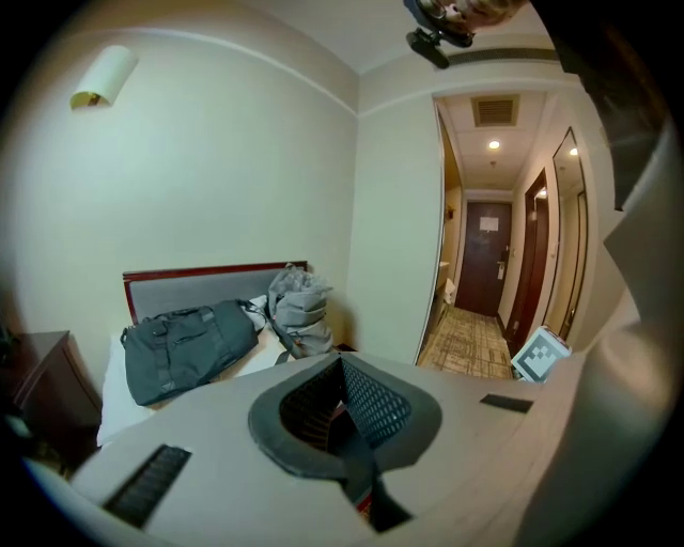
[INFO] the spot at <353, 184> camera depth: 119.8 centimetres
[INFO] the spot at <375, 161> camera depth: 106.7 centimetres
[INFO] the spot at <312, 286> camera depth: 79.2 centimetres
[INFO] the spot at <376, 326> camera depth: 119.0 centimetres
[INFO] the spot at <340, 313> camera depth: 134.8 centimetres
